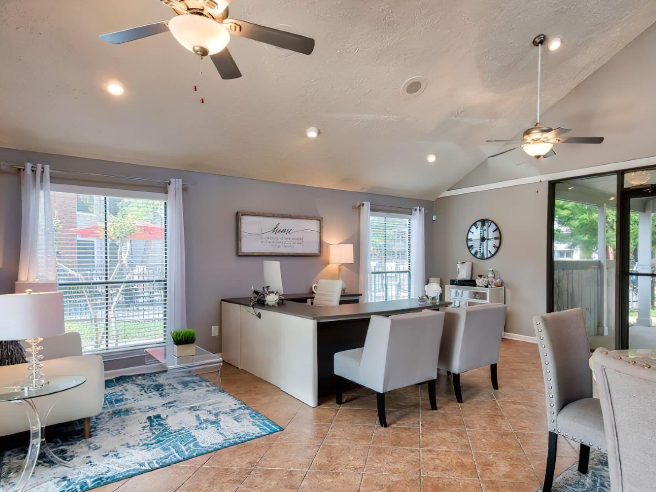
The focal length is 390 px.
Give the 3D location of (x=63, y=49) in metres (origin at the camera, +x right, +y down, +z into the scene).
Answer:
(-1.92, -1.44, 3.21)

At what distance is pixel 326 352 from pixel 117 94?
115 inches

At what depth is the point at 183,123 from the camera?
414cm

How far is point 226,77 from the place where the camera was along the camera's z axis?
99.8 inches

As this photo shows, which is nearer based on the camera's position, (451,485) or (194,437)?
(451,485)

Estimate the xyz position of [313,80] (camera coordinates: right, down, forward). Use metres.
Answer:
(-0.11, -1.55, 3.78)

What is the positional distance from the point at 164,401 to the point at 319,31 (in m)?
3.39

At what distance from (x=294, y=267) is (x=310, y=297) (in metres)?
0.57

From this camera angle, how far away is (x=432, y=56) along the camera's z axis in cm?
369

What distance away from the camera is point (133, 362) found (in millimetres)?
4479

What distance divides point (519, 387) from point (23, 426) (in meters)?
3.87

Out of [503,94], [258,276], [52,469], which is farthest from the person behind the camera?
[258,276]

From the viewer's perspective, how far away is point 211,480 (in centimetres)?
222

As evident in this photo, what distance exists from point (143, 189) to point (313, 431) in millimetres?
3283

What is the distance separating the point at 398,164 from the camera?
562cm

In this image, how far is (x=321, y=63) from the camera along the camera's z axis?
359cm

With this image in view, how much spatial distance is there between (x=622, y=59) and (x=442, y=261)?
380 centimetres

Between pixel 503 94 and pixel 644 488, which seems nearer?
pixel 644 488

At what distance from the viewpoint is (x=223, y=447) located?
2.59m

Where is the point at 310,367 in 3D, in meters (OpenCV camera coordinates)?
(-0.12, 1.01, 3.19)

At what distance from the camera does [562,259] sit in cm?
505

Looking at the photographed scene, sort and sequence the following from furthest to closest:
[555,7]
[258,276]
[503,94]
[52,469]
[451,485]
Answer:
[258,276], [503,94], [555,7], [52,469], [451,485]

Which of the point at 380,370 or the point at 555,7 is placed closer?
the point at 380,370
